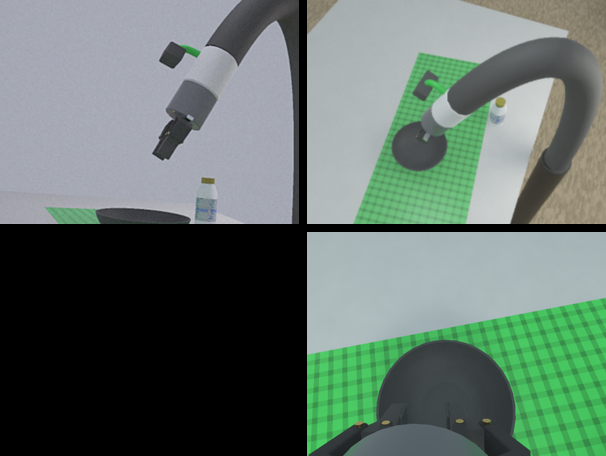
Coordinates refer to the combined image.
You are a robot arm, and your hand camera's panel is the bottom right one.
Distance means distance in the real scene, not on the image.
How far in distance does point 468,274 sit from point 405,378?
0.208m

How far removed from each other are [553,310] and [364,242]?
1.180 ft

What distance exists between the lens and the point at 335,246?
401 mm

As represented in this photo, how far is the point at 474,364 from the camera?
11.79 inches

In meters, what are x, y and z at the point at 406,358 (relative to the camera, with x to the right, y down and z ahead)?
(-0.066, 0.019, 0.285)

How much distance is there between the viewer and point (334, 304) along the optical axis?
14.03 inches

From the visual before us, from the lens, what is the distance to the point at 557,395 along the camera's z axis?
1.016 ft

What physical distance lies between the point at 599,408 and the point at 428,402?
22.1 centimetres

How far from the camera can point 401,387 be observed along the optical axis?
291 mm

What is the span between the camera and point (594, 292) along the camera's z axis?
36.6cm

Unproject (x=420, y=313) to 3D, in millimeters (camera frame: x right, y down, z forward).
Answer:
(-59, -50, 352)

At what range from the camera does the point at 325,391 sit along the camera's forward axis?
0.305 meters

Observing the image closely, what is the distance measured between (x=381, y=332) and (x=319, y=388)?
12.1 cm

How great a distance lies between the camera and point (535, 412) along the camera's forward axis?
301mm

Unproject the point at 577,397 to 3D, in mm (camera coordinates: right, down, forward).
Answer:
(157, 70, 309)

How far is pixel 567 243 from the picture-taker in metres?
0.402
